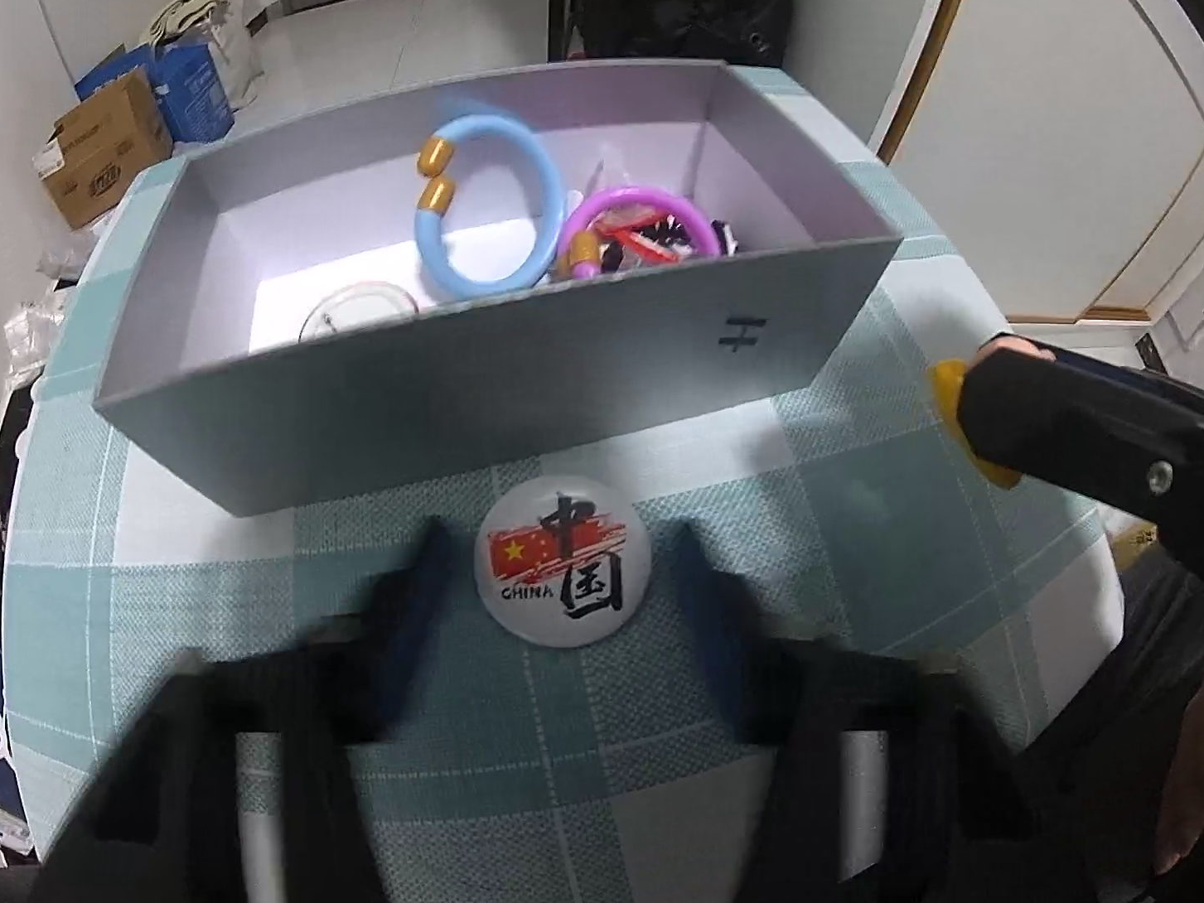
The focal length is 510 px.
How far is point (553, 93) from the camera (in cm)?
14.1
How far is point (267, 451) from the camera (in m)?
0.099
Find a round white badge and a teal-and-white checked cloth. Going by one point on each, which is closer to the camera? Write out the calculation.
Round white badge: pixel (561, 547), depth ~ 11.5 cm
Teal-and-white checked cloth: pixel (584, 783), depth ~ 9.4 cm
Compare the depths: 9.4 < 11.5
Closer: teal-and-white checked cloth
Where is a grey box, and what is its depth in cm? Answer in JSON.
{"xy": [460, 386], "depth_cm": 9.9}
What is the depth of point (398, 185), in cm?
15.5
